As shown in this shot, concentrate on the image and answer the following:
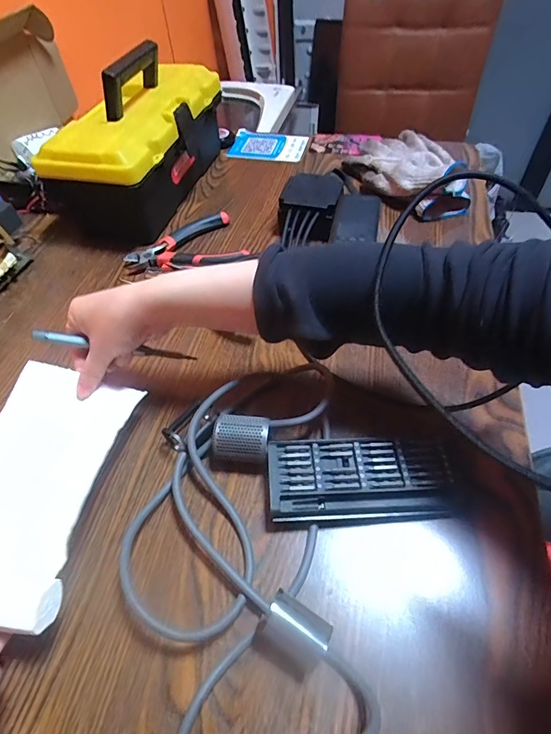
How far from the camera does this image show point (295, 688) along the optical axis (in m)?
0.27

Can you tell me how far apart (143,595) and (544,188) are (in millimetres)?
2156

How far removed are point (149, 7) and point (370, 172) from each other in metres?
0.94

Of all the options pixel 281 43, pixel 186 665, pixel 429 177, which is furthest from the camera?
pixel 281 43

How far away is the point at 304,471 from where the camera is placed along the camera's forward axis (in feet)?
1.09

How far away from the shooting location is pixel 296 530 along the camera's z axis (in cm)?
32.4

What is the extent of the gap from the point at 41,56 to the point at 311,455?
2.389 ft

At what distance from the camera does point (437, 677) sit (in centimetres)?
26.4

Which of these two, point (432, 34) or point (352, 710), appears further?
point (432, 34)

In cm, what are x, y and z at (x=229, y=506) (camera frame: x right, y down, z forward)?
(-3.7, 11.0, 32.8)

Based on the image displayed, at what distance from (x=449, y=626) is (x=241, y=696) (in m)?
0.14

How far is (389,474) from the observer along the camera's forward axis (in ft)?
1.09

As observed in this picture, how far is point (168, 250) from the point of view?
0.53 m

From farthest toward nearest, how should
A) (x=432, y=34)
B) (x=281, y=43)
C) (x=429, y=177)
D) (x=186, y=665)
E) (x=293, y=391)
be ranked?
(x=281, y=43), (x=432, y=34), (x=429, y=177), (x=293, y=391), (x=186, y=665)

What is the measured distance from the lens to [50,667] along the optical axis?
0.908 ft

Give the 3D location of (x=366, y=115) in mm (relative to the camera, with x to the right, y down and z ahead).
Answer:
(276, -760, 1254)

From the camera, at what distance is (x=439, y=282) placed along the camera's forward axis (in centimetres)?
25.9

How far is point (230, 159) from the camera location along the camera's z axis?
2.301 feet

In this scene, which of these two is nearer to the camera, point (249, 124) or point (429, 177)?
point (429, 177)

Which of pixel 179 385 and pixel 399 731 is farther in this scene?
pixel 179 385

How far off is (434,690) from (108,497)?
270 mm

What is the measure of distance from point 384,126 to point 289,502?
1.38 m

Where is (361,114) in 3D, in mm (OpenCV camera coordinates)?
(262, -768, 1263)
